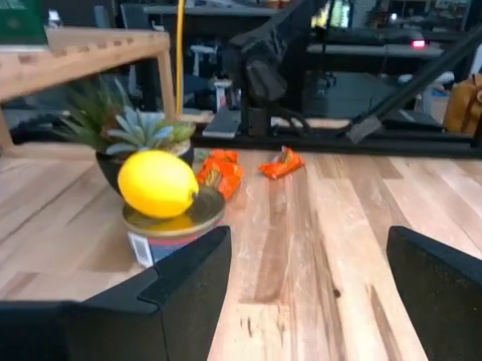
From the viewpoint of someone looking back toward the camera, is the yellow lemon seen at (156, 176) on their right or left?
Right
Which is horizontally closer to the image's right edge, the green bottle seen at (9, 23) or the yellow lemon?
The yellow lemon
Would a person facing the camera need to reach to their left to get the green bottle seen at (9, 23)?
No
